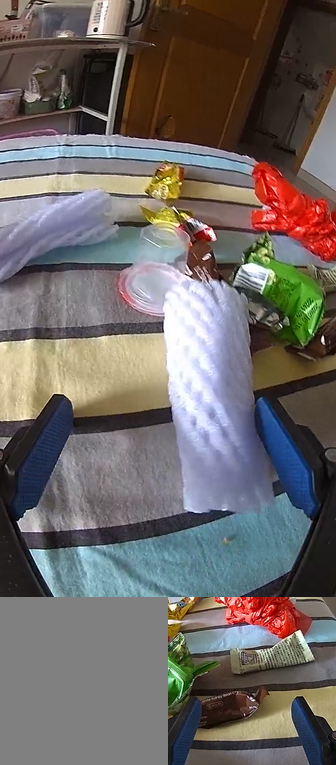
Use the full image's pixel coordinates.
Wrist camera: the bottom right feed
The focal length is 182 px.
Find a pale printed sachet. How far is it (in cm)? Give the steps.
Pixel: (270, 656)
Edges: (231, 663), (308, 645)
Size in the image = sqrt((308 - 231)**2 + (663 - 645)**2) = 79 px
Physical size ~ 7.8 cm
Depth = focal length * physical size / size in the image = 182 * 7.8 / 79 = 18.0 cm
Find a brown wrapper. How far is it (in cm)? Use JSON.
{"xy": [231, 708], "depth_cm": 13.9}
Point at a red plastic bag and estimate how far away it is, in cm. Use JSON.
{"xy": [261, 607], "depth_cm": 18.5}
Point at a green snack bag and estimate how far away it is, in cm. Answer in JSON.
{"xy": [172, 675], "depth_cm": 14.7}
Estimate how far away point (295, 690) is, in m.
0.154
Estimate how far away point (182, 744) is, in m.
0.079
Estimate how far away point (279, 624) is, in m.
0.190
